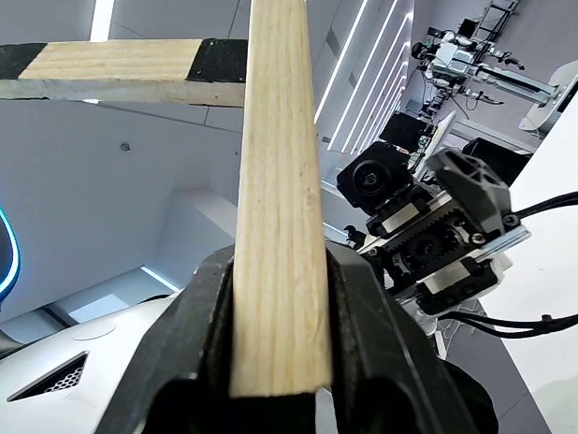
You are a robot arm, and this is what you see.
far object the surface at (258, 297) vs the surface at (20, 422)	the surface at (20, 422)
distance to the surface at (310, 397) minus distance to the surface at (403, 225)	-10.1cm
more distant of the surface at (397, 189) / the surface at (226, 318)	the surface at (397, 189)
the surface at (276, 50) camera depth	11.2cm
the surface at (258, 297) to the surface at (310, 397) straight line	2.4cm
